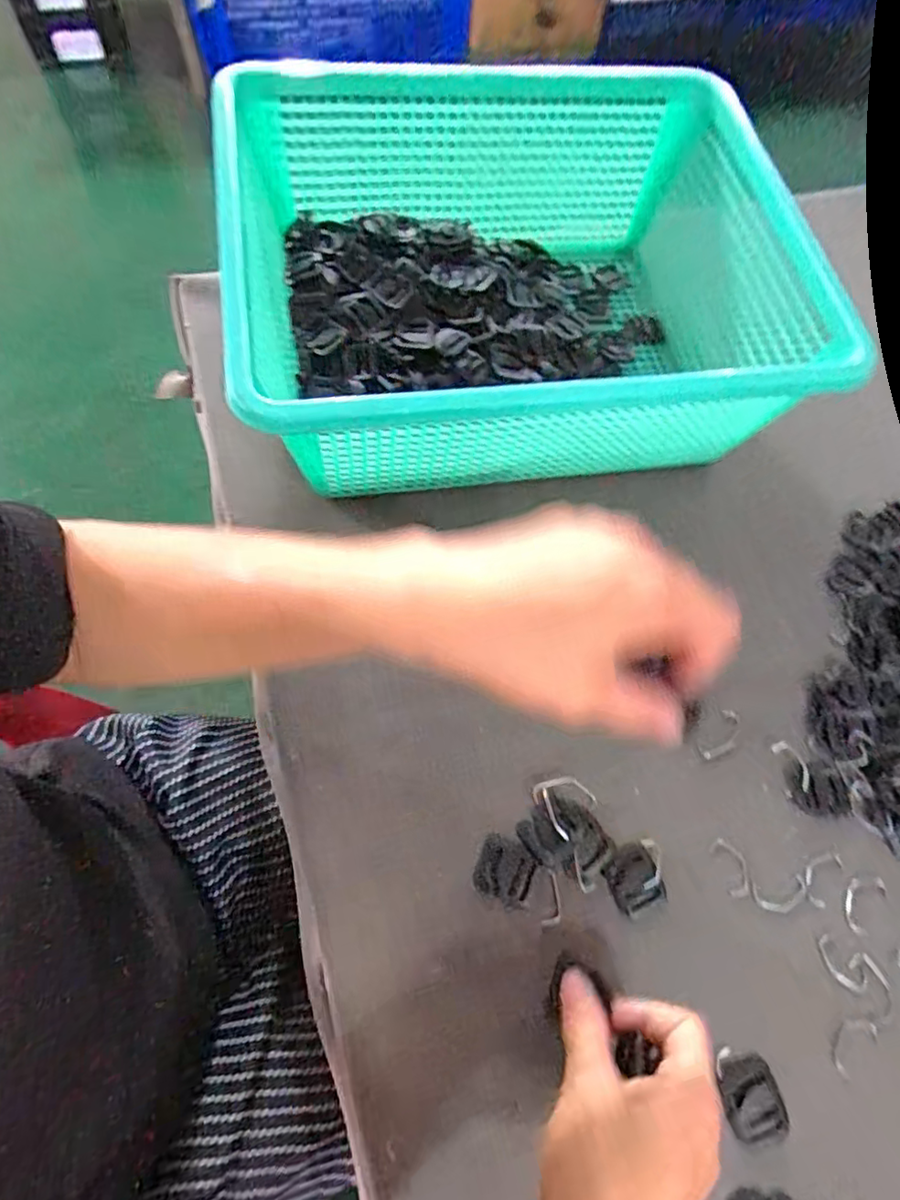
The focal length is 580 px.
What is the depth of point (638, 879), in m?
0.338
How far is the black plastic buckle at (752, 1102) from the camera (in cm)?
30.6
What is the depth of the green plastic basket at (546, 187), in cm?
43.0
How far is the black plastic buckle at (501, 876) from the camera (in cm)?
33.8
